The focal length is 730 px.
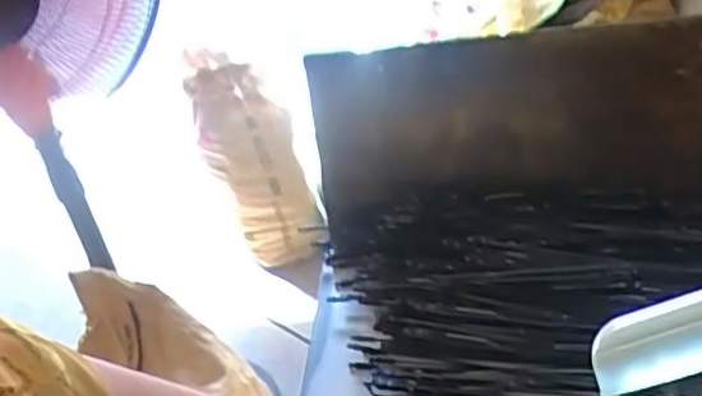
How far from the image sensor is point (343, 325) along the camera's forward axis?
51.8 centimetres

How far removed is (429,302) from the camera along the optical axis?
1.616 ft

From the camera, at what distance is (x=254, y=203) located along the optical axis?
2.00m

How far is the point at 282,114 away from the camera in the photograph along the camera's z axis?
183.7 centimetres

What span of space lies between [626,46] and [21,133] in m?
0.94

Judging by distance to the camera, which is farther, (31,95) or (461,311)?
(31,95)

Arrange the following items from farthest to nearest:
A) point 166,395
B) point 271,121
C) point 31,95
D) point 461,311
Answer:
1. point 271,121
2. point 31,95
3. point 461,311
4. point 166,395

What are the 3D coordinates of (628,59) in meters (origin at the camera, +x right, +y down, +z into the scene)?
(0.210, -0.105, 0.553)

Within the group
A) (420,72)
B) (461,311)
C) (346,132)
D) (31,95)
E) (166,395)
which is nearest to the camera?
(166,395)

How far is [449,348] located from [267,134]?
1486 mm

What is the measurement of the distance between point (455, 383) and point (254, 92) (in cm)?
147.9

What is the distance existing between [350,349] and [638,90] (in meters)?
0.31

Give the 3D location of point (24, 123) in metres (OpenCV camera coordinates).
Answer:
(-0.508, -0.116, 1.138)

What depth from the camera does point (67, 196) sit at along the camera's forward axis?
120.2 centimetres

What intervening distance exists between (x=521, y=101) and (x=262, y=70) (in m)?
1.31

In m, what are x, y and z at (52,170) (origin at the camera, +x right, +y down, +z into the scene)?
(-0.481, -0.044, 1.180)

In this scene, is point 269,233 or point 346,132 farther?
point 269,233

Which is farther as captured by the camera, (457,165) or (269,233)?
(269,233)

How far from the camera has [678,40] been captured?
1.690ft

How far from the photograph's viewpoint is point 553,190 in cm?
54.8

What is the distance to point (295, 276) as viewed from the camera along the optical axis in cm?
198.9

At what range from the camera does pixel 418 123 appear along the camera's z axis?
25.88 inches

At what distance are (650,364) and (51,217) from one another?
47.57 inches
